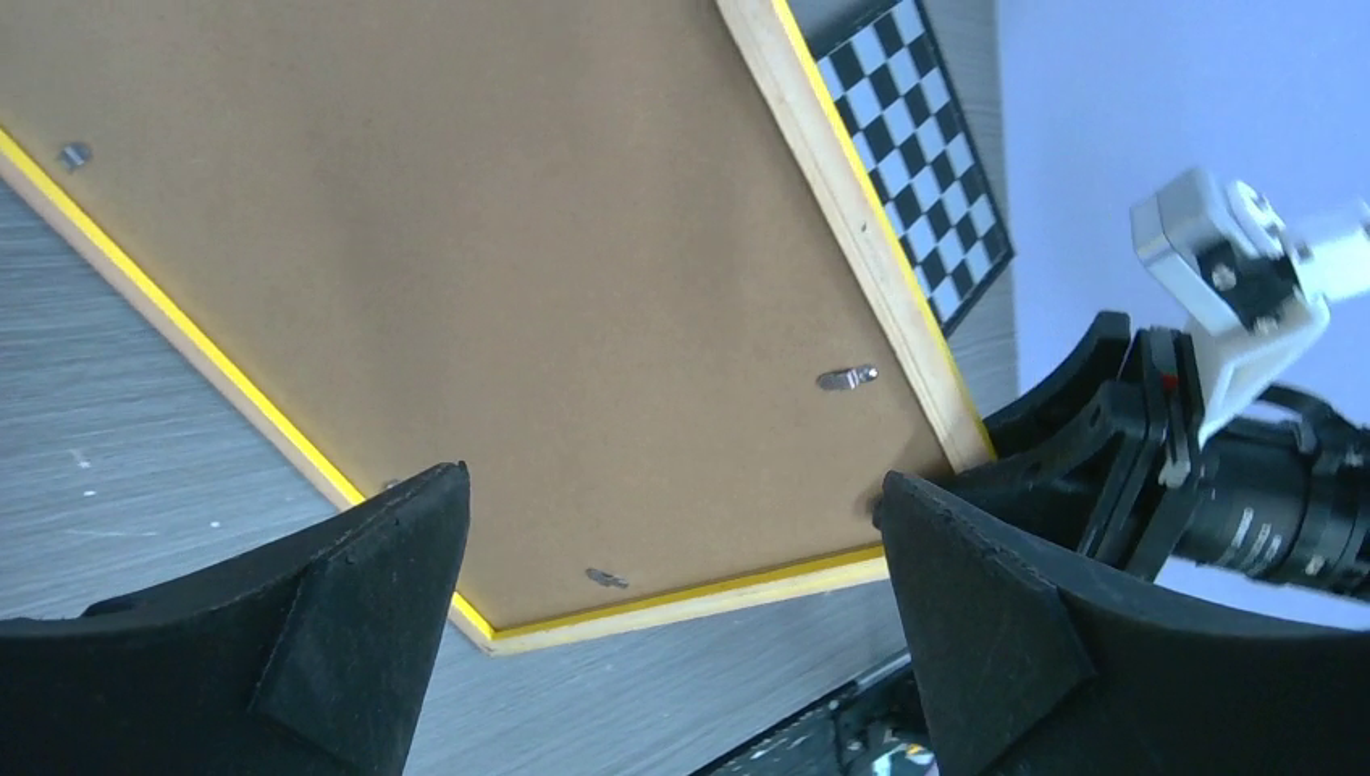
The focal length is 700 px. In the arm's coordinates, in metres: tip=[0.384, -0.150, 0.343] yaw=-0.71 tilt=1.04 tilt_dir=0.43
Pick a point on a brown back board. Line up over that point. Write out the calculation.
Brown back board: pixel (464, 202)
Spot straight below the gripper: (386, 439)
Offset right in the image ≈ -0.002 m
Offset up in the image ≈ 0.091 m
Image right, in the arm's axes = (cos(yaw), sin(yaw)) = (cos(-0.71), sin(-0.71)) = (0.758, -0.652)
Image up, in the arm's axes = (-sin(yaw), cos(yaw)) = (0.652, 0.758)
Move = offset right · image right + offset up · image up = -0.002 · (0.758, -0.652) + 0.091 · (0.652, 0.758) = (0.058, 0.070) m
Target = tip + move = (0.384, -0.150) + (0.058, 0.070) = (0.442, -0.080) m
Length of the move = √(0.058² + 0.070²) = 0.091 m
Lined up before moving (within 0.02 m)? 0.091 ≥ 0.02, so no
